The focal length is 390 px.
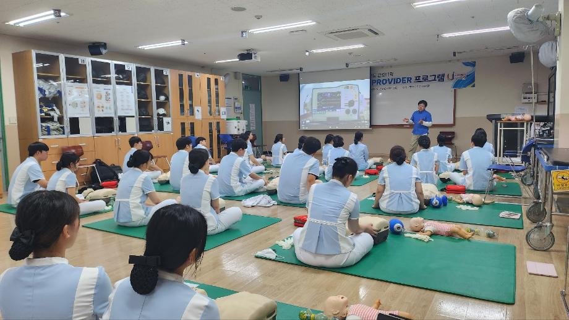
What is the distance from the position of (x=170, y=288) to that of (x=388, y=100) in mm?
11633

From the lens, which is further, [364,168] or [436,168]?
[364,168]

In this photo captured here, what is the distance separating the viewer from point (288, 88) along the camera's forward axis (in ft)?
45.5

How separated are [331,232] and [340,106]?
1009 centimetres

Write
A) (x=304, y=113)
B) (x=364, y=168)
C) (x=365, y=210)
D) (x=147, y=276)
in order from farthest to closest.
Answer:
(x=304, y=113), (x=364, y=168), (x=365, y=210), (x=147, y=276)

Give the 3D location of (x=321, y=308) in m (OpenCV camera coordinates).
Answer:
(0.23, 0.95, 2.46)

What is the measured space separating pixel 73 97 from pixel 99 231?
4.03 metres

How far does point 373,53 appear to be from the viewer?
31.5ft

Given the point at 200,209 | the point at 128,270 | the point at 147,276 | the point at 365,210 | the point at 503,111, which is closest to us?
the point at 147,276

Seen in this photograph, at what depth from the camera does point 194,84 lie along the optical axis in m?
10.1

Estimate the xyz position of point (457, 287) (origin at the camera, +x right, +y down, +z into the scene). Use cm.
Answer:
(121, 89, 269)

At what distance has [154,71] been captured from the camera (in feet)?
29.9

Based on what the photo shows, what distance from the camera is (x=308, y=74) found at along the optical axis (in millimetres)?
13211

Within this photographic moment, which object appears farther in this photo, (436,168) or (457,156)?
(457,156)

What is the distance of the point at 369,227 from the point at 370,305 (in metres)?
1.06

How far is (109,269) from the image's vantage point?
10.5ft

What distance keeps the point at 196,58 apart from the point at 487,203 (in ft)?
25.0

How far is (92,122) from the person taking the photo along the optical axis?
301 inches

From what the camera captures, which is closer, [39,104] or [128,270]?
[128,270]

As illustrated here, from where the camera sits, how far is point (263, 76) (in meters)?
14.1

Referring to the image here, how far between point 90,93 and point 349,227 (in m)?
6.46

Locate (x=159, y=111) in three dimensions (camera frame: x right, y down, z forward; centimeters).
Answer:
(-298, -116, 923)

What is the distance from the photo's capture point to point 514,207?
16.3 ft
